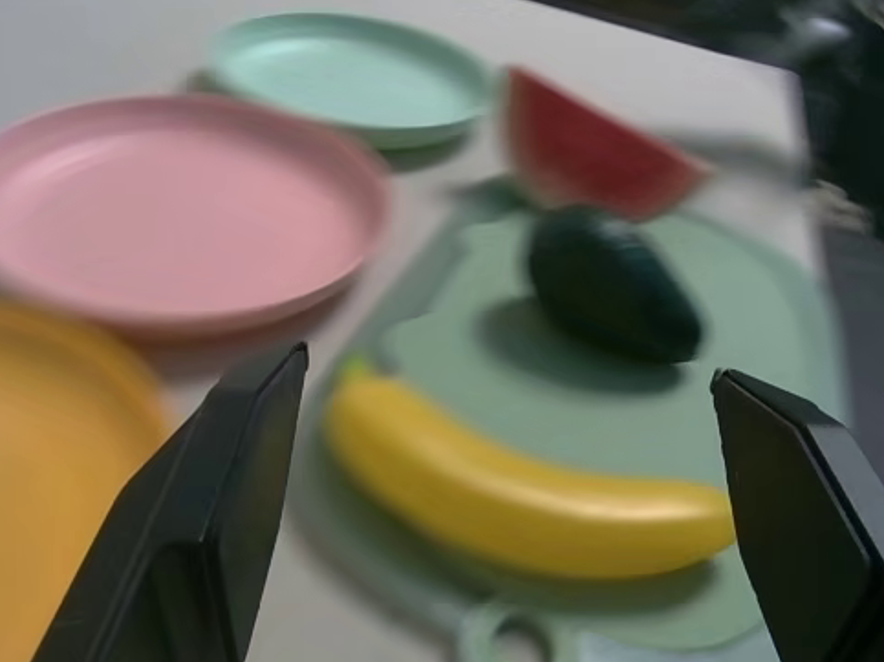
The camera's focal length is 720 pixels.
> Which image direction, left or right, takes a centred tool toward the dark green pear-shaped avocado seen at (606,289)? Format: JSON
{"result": "right"}
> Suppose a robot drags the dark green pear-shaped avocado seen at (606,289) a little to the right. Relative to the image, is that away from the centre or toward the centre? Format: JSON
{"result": "away from the centre"}
